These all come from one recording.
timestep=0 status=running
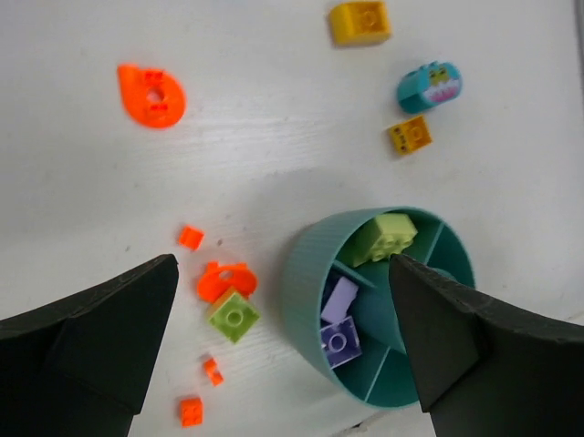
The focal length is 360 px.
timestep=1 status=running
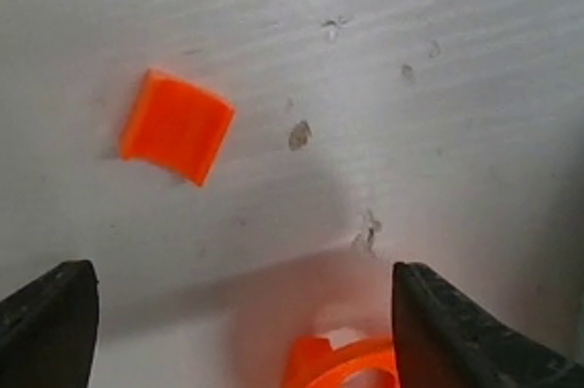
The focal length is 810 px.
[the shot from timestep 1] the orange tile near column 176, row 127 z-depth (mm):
146
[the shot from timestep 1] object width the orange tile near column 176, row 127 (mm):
17
